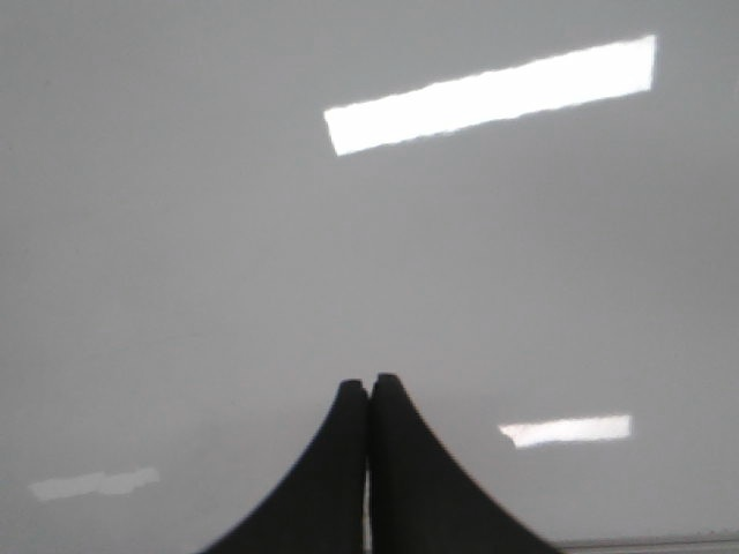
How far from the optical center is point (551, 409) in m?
0.223

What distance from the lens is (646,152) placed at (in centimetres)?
23.8

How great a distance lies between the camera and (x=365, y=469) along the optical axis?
0.275ft

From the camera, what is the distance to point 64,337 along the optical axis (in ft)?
0.876

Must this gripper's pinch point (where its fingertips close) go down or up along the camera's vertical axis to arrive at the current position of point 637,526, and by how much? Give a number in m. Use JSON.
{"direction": "down", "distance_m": 0.063}

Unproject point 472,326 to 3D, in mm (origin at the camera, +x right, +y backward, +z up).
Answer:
(41, -235, -25)

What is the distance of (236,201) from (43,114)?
0.122 m

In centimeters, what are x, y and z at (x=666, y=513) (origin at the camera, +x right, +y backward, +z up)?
(10.6, -20.7, -9.0)

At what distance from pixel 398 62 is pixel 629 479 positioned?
200 mm

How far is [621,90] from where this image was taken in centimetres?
24.5

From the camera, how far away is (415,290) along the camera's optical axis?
24.2cm

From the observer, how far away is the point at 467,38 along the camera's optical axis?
0.261m

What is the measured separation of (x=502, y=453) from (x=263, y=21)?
22.9cm

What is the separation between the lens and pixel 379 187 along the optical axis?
25.5 centimetres

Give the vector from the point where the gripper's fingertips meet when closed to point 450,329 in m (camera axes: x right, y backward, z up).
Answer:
(0.031, -0.119, 0.005)

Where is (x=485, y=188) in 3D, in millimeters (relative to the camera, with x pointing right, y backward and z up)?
(49, -247, 33)

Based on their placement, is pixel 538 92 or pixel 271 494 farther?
pixel 538 92

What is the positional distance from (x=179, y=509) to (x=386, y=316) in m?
0.117

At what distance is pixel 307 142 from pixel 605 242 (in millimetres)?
139

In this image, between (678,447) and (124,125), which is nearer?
(678,447)

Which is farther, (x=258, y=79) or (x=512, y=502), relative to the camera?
(x=258, y=79)

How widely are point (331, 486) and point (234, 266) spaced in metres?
0.195

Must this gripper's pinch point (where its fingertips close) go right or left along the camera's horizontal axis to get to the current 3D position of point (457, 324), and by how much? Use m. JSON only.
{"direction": "right", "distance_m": 0.034}

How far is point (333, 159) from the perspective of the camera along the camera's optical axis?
0.262m

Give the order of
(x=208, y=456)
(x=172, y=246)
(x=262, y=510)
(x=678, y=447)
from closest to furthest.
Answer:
(x=262, y=510)
(x=678, y=447)
(x=208, y=456)
(x=172, y=246)

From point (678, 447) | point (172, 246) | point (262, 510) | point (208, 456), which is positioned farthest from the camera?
point (172, 246)

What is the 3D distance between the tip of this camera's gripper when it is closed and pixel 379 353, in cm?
12.1
